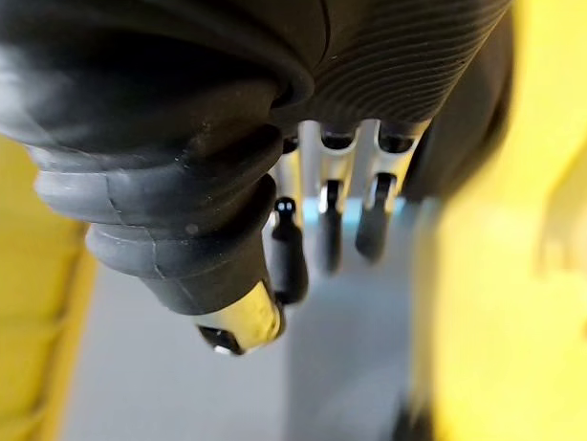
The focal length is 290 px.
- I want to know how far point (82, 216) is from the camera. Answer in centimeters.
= 6.1
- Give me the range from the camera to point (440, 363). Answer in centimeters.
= 15.9
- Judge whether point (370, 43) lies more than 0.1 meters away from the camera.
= No
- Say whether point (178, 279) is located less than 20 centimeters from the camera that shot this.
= Yes
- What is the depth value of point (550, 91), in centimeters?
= 17.9
